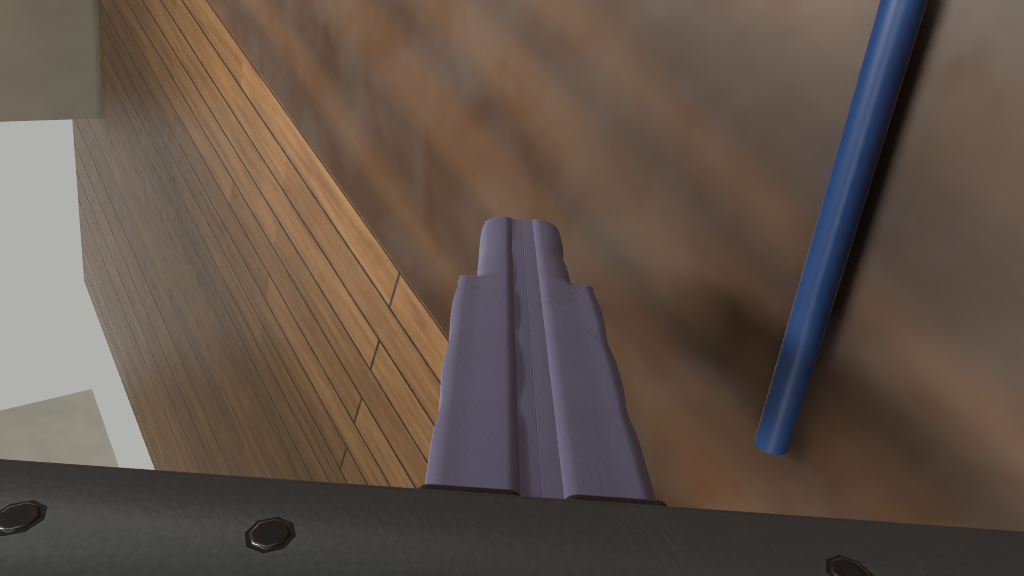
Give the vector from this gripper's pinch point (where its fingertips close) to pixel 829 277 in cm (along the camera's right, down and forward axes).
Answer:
(8.3, 0.6, -1.8)

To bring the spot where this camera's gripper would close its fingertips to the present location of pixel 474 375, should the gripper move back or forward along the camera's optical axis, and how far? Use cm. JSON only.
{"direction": "back", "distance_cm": 8.7}

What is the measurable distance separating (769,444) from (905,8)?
0.122 m

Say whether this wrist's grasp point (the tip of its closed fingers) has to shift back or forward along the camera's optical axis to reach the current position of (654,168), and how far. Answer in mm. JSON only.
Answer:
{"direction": "forward", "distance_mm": 32}

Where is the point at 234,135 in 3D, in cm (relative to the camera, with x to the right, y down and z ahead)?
(-109.2, -60.0, 280.2)

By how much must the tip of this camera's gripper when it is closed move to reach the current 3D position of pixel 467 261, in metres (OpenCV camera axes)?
(-0.023, -0.004, 0.127)

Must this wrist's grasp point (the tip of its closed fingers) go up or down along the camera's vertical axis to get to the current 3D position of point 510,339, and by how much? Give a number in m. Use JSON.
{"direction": "down", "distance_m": 0.019}

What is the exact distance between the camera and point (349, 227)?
2168 mm

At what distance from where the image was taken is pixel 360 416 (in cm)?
235.9

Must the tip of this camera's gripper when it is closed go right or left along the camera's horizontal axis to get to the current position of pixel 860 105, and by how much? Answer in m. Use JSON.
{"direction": "right", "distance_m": 0.084}

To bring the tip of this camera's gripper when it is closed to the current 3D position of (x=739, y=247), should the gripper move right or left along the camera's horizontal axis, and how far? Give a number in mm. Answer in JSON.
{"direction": "right", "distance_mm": 69}

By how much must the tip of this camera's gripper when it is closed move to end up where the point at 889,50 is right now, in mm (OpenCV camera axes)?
(87, -47, -40)

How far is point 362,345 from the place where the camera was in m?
2.248

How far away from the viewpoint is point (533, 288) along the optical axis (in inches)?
6.25

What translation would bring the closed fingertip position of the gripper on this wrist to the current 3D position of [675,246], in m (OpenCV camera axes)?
(0.053, -0.005, 0.031)

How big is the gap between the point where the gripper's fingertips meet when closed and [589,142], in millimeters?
74

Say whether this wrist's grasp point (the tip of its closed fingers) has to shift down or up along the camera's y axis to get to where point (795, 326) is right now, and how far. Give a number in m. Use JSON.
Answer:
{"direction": "down", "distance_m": 0.020}

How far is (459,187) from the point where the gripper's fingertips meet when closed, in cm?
13.0
